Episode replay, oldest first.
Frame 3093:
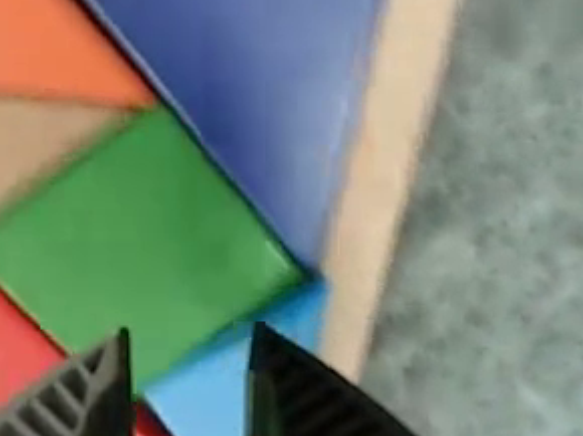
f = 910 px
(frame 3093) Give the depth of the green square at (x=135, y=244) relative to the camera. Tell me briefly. Depth: 12.5 centimetres.
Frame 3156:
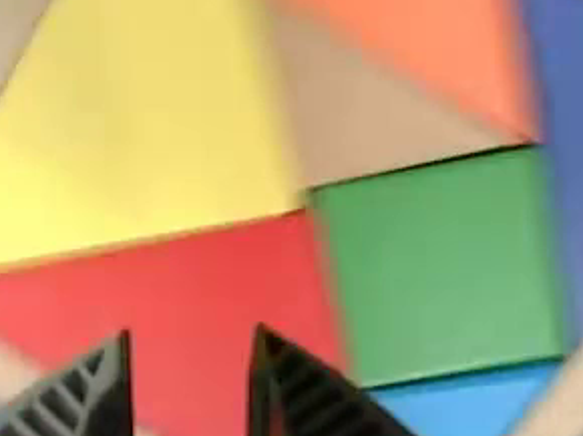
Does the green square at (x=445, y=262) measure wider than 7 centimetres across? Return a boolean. False
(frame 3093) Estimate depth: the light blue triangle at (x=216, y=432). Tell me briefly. Around 14.1 centimetres.
